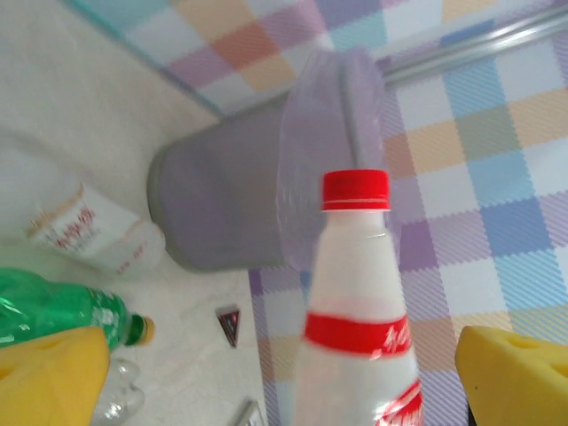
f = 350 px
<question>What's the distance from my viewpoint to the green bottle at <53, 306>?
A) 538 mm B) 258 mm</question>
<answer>B</answer>
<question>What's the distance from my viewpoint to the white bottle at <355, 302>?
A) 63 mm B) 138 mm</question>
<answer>B</answer>
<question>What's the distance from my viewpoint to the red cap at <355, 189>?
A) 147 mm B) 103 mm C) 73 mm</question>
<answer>A</answer>
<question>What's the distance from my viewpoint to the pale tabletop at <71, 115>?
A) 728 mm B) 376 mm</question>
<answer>B</answer>
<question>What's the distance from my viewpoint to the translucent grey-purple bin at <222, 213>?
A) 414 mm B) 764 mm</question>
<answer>A</answer>
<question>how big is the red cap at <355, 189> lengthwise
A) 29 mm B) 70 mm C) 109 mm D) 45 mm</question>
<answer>A</answer>
